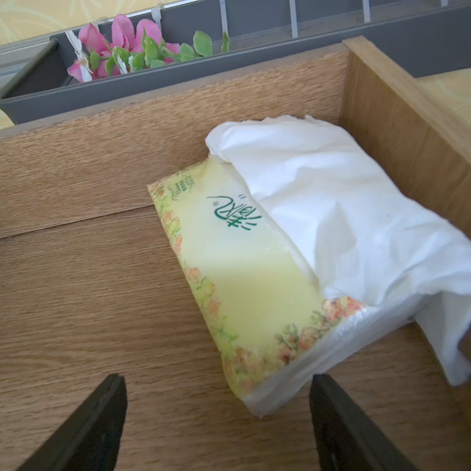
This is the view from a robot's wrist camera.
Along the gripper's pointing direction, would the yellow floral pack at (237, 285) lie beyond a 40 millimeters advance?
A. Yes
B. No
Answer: B.
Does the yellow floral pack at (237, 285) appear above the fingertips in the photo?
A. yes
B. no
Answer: A.
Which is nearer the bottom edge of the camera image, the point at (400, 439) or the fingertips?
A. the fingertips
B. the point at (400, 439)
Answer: B.
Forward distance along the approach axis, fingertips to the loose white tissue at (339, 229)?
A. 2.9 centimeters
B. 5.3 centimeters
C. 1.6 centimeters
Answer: A.
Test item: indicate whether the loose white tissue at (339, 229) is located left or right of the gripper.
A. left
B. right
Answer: B.
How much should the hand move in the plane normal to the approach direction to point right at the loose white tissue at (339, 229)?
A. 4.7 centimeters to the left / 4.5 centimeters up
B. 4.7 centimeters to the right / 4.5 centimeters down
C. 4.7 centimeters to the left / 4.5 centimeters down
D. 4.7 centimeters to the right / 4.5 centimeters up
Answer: D.
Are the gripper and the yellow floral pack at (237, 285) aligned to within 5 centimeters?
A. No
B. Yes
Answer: B.
